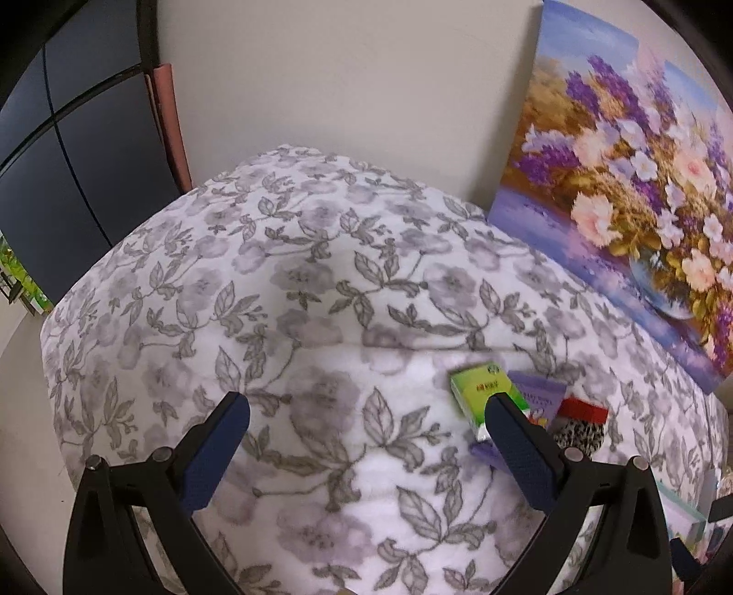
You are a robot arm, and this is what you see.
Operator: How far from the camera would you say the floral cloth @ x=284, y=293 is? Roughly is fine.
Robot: Approx. 0.30 m.
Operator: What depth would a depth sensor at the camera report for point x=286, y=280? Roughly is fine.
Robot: Approx. 0.31 m.
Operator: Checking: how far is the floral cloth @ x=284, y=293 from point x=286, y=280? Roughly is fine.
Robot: Approx. 0.02 m.
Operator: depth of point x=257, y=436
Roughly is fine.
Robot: Approx. 0.21 m.
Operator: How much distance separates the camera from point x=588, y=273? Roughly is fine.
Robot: Approx. 0.32 m.
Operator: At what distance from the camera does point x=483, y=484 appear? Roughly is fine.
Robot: Approx. 0.19 m.
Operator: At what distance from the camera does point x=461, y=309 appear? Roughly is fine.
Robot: Approx. 0.29 m.
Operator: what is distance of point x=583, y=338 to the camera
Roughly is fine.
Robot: Approx. 0.27 m.
